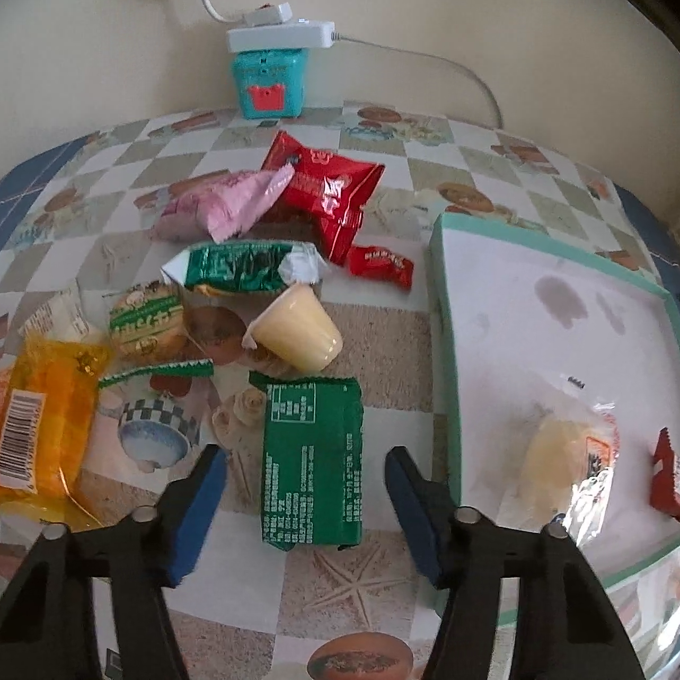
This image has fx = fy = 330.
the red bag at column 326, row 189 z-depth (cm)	17.0
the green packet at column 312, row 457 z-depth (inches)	5.2
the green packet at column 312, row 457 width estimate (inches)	1.7
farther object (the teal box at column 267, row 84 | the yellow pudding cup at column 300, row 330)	teal box
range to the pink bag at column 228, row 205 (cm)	15.4
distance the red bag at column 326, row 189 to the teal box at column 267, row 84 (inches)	9.1
